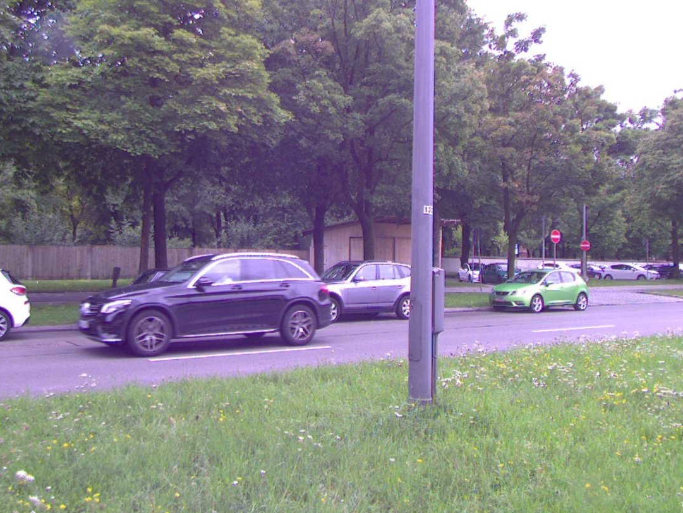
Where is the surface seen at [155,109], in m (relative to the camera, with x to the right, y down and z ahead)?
(-4.56, -3.46, 14.77)

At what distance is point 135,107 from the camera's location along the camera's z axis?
14565mm

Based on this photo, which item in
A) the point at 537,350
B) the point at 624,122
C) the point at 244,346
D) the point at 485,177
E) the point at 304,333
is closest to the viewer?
the point at 537,350

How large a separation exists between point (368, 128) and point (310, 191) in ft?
17.9

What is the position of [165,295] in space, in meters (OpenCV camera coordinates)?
(-2.89, 0.62, 9.95)

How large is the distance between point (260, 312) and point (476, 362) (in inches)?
180

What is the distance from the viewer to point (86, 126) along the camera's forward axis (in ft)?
45.5

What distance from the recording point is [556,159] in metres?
25.2

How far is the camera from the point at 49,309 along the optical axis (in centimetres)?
1528

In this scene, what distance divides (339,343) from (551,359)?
13.9 feet

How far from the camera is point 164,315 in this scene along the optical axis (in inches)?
388

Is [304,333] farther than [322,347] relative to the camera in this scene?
Yes

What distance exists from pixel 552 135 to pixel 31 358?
24.2 metres

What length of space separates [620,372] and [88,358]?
682 centimetres

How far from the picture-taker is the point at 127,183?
26.5 m

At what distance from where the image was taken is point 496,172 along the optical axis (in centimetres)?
3077

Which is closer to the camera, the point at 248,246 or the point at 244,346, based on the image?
the point at 244,346

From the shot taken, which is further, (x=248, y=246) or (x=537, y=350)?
(x=248, y=246)

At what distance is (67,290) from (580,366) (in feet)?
58.2

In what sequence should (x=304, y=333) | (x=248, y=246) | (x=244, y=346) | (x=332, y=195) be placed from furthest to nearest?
1. (x=248, y=246)
2. (x=332, y=195)
3. (x=304, y=333)
4. (x=244, y=346)

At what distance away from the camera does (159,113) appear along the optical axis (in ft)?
48.8

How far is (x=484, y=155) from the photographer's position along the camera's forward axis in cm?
2834

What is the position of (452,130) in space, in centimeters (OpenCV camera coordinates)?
(349, -390, 2059)
